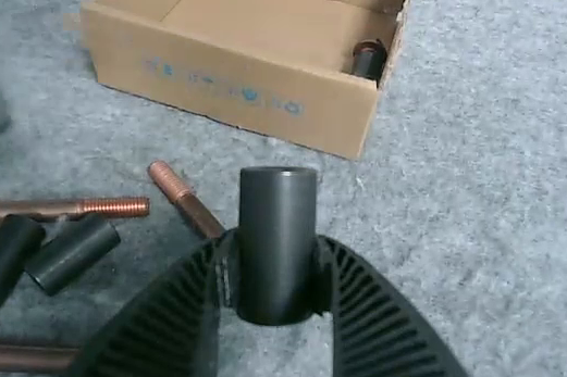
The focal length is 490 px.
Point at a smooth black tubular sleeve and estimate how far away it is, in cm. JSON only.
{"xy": [275, 230], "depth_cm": 11.8}
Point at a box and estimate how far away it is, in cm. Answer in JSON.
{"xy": [235, 24], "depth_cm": 32.5}
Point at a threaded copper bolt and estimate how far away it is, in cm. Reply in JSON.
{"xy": [176, 190], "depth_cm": 22.7}
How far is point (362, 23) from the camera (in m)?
0.340
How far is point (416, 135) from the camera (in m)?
0.274
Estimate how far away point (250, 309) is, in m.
0.119
